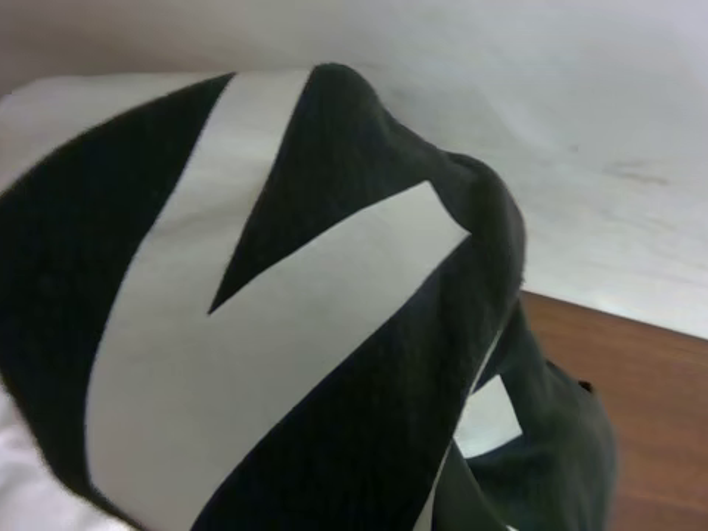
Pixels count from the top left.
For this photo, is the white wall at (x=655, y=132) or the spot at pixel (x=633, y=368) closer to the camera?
The white wall at (x=655, y=132) is closer to the camera.
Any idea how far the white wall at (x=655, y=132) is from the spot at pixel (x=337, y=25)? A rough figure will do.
Roughly 0.16 m in a straight line.
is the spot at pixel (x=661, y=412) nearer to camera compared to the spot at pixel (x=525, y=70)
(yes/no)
No
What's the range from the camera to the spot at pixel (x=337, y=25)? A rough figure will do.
It's roughly 0.21 m from the lens.
